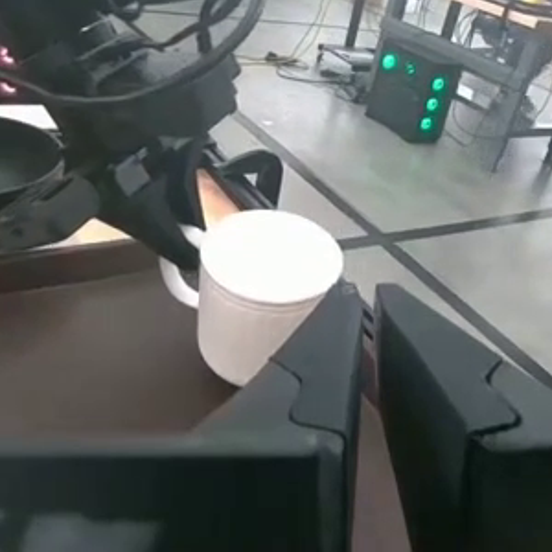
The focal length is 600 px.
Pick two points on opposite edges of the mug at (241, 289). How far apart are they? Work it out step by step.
Real size: about 10.3 cm
Edge pixels: (197, 340), (305, 219)
Apparent size = sqrt((305 - 197)^2 + (340 - 219)^2) = 162 px
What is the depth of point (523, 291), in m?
2.132
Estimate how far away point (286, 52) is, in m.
4.148
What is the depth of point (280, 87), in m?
3.629
